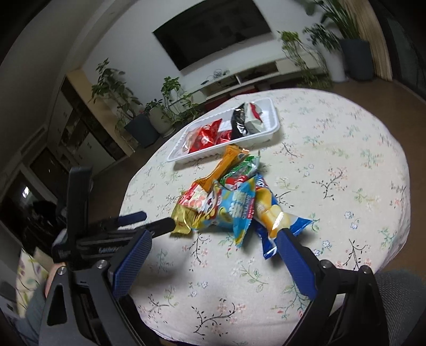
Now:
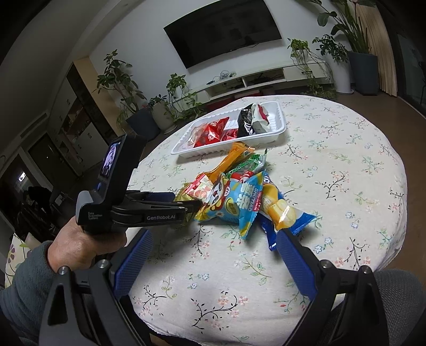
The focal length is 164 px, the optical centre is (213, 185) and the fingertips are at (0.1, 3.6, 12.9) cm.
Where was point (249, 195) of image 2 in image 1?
[241, 203]
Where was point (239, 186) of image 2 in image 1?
[230, 194]
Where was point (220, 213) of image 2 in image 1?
[215, 221]
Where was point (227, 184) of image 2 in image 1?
[219, 193]
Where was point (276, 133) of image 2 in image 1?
[269, 132]
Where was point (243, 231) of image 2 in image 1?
[238, 240]
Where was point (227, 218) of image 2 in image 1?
[223, 225]
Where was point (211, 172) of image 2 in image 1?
[206, 179]
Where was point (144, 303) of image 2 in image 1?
[149, 311]
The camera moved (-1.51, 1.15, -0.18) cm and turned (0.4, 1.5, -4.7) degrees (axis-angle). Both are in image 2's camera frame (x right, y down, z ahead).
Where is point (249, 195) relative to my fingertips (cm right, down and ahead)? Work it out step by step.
Same point in image 1: (241, 203)
Lens distortion: small
Corrected for the turn = (241, 203) rotated by (-0.4, -1.5, 4.7) degrees = (235, 206)
Parallax in x = 235 - 249 = -14 px
Pixels from centre = 235 - 213 = 22 px
Depth = (focal length * move right - pixels from centre * move ahead) / parallax = (164 * (-1.51) - 22 * (-0.18)) / (-14) = (-247.64 - (-3.96)) / (-14) = -243.68 / (-14) = 17.4 cm
Right of the camera = (x - centre x) * depth / focal length = (249 - 213) * 17.4 / 164 = 3.8 cm
Down from the camera = (y - centre y) * depth / focal length = (195 - 185) * 17.4 / 164 = 1.1 cm
Offset = (right, down, depth) - fingertips = (3.8, 1.1, 17.4) - (0.1, 3.6, 12.9) = (3.7, -2.5, 4.5) cm
Between the fingers? no
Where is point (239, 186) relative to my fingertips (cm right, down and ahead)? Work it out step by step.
Same point in image 1: (230, 194)
Lens distortion: small
Corrected for the turn = (230, 194) rotated by (-0.4, -1.5, 4.7) degrees = (225, 196)
Parallax in x = 225 - 239 = -14 px
Pixels from centre = 225 - 213 = 12 px
Depth = (focal length * move right - pixels from centre * move ahead) / parallax = (164 * (-1.51) - 12 * (-0.18)) / (-14) = (-247.64 - (-2.16)) / (-14) = -245.48 / (-14) = 17.5 cm
Right of the camera = (x - centre x) * depth / focal length = (239 - 213) * 17.5 / 164 = 2.8 cm
Down from the camera = (y - centre y) * depth / focal length = (186 - 185) * 17.5 / 164 = 0.1 cm
Offset = (right, down, depth) - fingertips = (2.8, 0.1, 17.5) - (0.1, 3.6, 12.9) = (2.7, -3.5, 4.6) cm
Between the fingers? no
